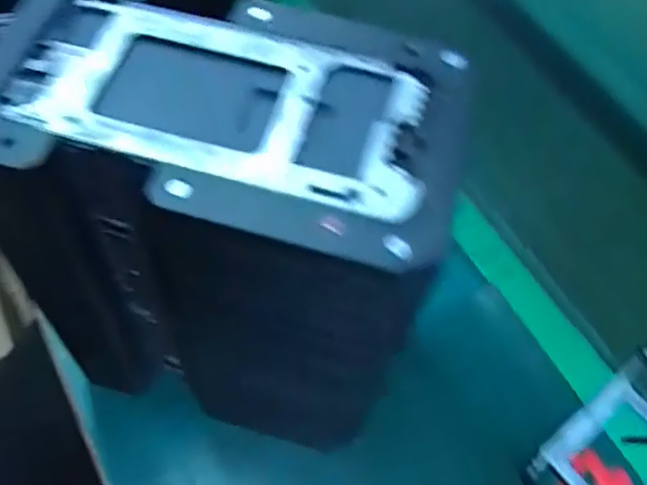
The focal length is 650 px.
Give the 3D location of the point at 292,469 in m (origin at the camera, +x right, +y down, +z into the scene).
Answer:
(-0.024, 0.176, 0.507)

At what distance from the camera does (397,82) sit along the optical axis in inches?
10.22

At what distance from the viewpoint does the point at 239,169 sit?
0.231m

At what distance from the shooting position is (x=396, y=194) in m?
0.231

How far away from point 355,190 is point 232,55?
0.081 meters

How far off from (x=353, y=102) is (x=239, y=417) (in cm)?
24.8

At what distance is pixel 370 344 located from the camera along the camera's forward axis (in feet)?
0.923

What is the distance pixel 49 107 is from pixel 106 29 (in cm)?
4.6

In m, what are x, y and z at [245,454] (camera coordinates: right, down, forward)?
(-0.059, 0.162, 0.499)

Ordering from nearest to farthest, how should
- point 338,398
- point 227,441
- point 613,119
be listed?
point 338,398, point 227,441, point 613,119

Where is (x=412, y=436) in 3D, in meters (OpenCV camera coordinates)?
(0.070, 0.151, 0.515)

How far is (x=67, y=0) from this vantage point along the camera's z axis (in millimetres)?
263

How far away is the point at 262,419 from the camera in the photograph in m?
0.412

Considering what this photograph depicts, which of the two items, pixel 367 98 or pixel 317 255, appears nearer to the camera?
pixel 317 255

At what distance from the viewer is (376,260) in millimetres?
217

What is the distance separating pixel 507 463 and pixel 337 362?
0.266 metres

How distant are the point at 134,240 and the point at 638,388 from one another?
0.382 meters

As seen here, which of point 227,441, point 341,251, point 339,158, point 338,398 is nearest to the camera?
point 341,251

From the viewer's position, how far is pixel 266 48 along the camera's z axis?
0.860ft

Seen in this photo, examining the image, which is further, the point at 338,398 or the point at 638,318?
the point at 638,318

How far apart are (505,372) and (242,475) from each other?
0.710 ft

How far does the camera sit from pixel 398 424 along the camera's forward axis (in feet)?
1.695

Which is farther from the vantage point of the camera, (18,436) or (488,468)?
(18,436)
